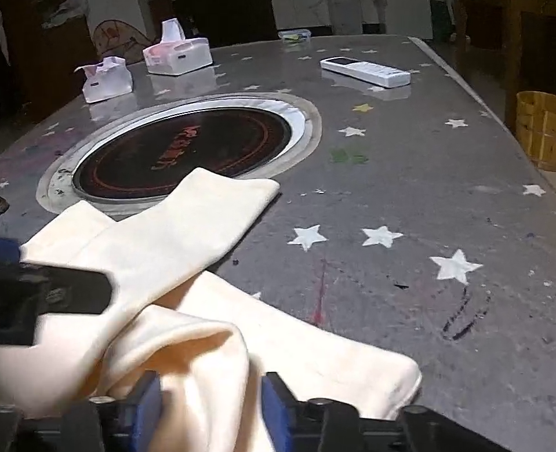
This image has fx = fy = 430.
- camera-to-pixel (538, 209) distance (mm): 276
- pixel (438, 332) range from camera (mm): 197
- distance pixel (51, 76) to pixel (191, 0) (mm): 1871
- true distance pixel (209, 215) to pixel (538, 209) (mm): 240
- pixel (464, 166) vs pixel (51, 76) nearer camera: pixel (464, 166)
